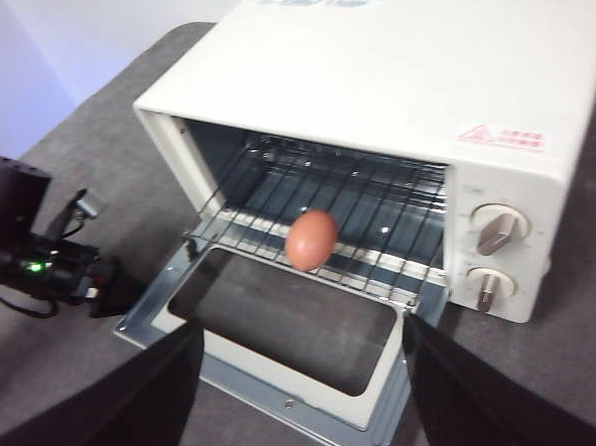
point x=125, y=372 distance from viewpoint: 91 millimetres.
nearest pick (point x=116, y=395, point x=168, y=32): Point x=116, y=395.
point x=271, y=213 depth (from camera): 535 millimetres.
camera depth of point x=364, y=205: 511 millimetres.
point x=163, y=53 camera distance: 924 millimetres.
